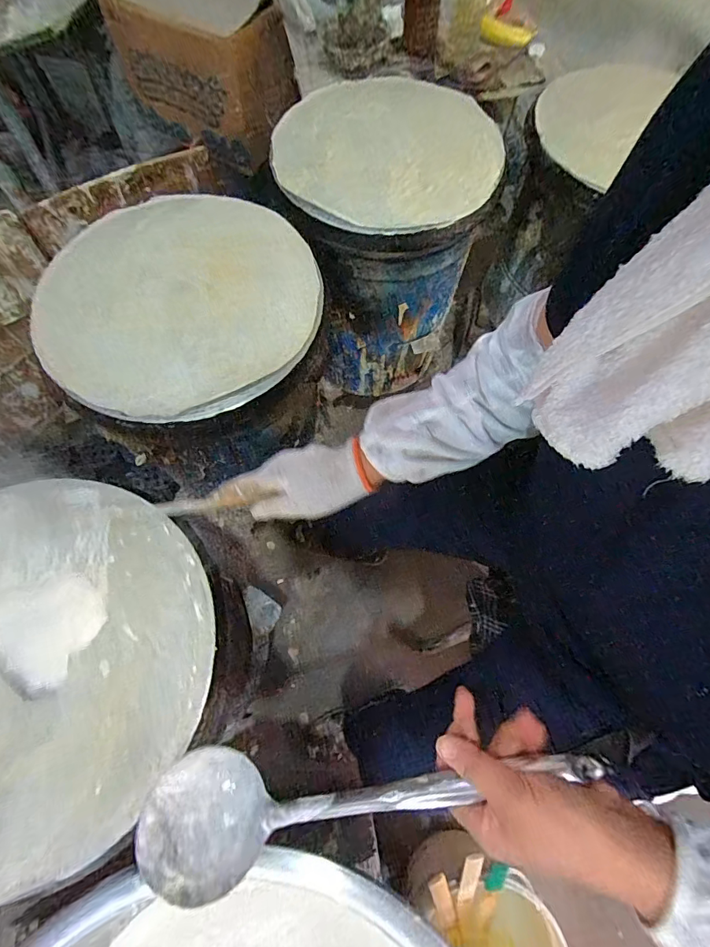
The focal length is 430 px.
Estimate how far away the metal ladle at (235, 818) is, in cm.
32.6
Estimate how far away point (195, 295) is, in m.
0.57
